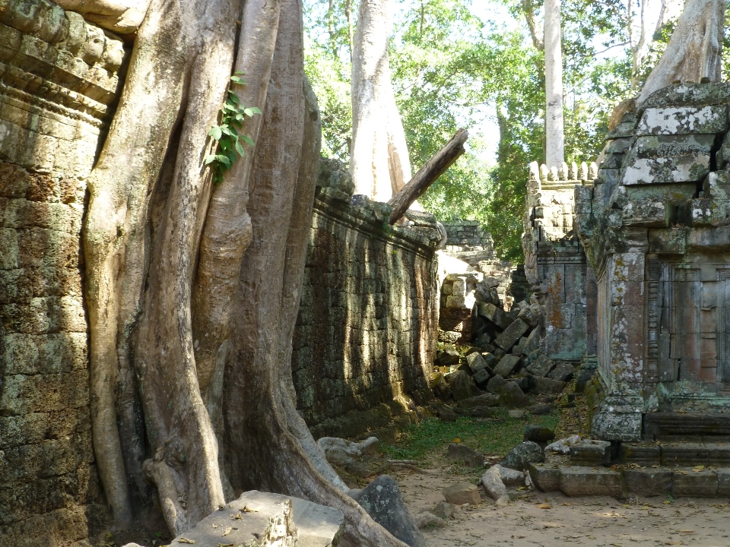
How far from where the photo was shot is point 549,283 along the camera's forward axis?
44.3ft

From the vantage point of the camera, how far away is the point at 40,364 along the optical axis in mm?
3234

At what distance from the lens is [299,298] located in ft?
15.7

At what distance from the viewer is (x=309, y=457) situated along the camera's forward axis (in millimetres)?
4191

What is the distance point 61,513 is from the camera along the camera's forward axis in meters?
3.29

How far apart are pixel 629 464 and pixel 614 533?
1.23 meters

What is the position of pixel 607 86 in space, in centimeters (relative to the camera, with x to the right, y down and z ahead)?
(681, -527, 2162)

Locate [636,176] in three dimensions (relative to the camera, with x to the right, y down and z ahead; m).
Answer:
(2.28, -0.81, 6.46)

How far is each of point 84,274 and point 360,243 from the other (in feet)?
16.6

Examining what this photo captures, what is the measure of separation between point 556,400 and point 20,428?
8.55 metres

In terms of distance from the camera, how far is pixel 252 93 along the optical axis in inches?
154

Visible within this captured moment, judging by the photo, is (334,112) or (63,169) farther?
(334,112)

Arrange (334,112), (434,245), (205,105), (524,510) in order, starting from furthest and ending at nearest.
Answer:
(334,112), (434,245), (524,510), (205,105)

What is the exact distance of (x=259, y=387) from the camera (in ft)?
13.9

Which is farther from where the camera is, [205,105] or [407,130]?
[407,130]

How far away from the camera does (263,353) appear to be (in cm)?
427

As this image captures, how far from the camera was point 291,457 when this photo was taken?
4062 millimetres

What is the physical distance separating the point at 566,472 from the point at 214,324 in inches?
122

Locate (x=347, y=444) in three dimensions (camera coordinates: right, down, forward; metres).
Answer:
(-0.14, 1.41, 6.31)

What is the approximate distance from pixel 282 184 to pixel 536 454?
3.27 m

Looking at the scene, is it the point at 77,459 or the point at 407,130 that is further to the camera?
the point at 407,130

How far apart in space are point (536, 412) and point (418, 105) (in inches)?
638

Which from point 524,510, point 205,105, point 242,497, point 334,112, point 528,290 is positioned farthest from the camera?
point 334,112
